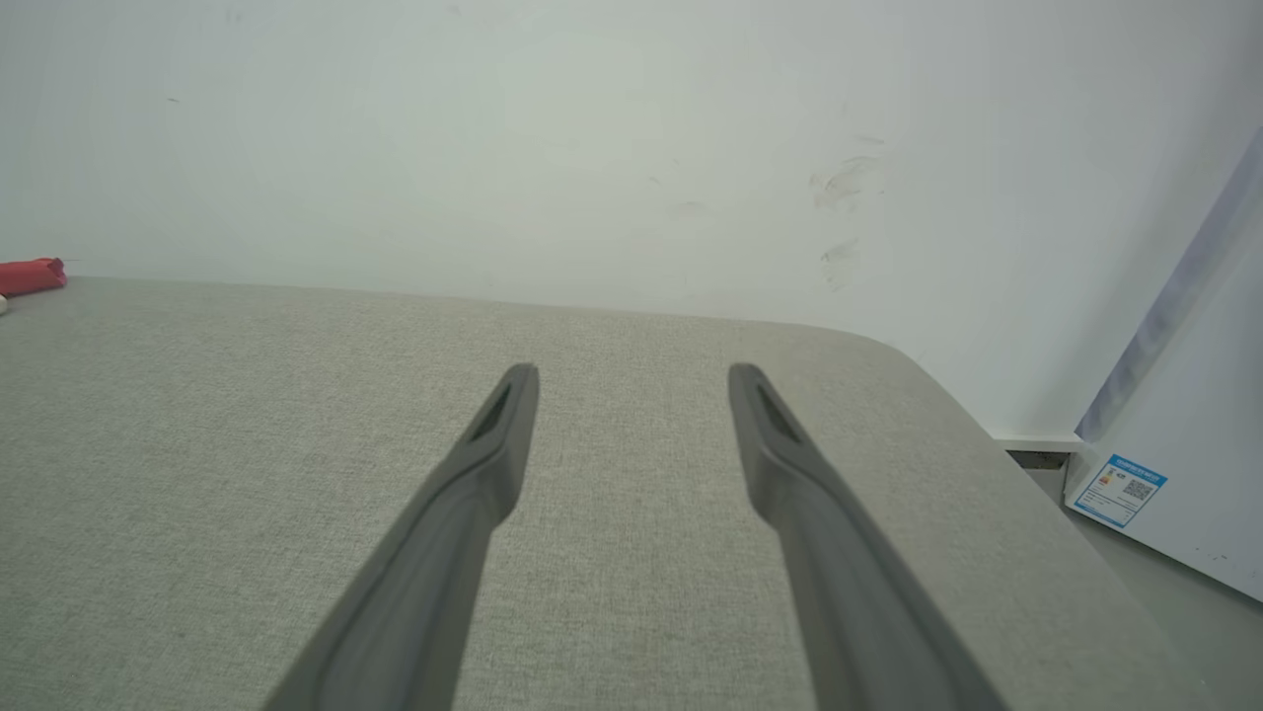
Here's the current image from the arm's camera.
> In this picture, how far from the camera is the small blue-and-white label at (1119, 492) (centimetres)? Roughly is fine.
66
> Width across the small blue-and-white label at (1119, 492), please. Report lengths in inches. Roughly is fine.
4
